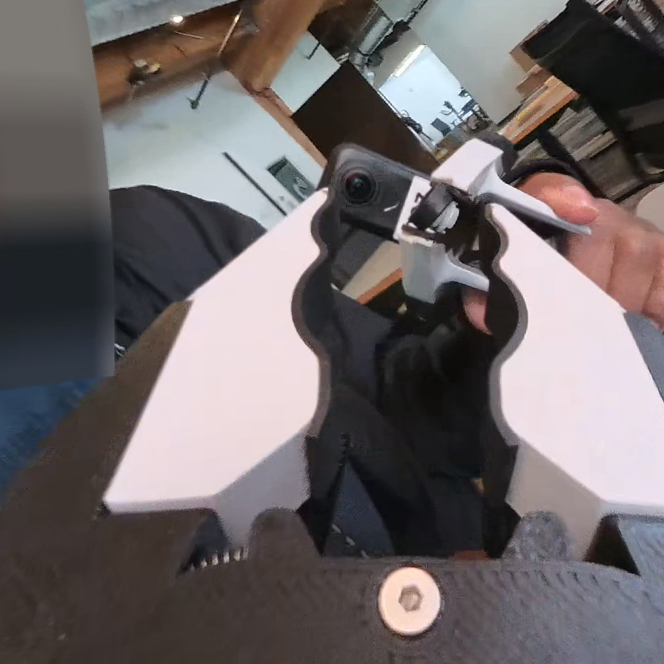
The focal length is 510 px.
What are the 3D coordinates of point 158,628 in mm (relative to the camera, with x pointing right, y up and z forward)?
(-15, -27, 56)

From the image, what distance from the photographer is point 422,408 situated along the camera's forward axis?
39.6 cm

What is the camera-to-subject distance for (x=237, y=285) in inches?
3.98

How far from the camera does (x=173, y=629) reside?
56 mm

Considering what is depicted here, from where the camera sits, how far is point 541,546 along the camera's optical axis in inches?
2.36

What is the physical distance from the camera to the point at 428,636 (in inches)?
2.08

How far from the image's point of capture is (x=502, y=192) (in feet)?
0.561

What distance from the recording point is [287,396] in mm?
80

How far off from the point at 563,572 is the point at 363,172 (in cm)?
25.8

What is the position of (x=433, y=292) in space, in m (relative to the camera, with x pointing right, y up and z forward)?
(0.039, 0.016, 0.188)

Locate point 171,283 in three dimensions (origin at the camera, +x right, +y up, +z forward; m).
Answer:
(-0.109, 0.039, 0.383)

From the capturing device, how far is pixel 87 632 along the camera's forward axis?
0.199 ft

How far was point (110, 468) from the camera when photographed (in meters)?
0.074
